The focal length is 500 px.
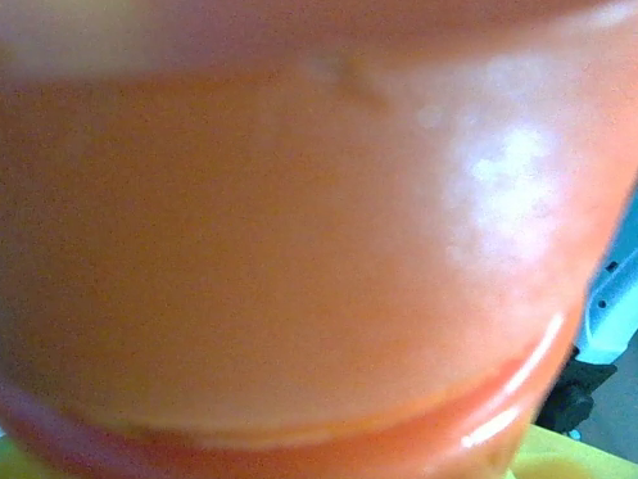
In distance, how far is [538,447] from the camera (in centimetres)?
7.3

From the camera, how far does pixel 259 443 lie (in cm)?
4.8

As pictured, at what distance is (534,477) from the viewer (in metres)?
0.07

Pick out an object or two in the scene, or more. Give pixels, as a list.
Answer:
- bottle [259, 234]

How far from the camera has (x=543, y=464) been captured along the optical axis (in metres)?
0.07

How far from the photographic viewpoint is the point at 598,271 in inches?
14.38

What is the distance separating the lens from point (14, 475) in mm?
63

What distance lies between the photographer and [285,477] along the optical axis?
4.7 cm

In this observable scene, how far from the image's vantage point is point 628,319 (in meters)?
0.36
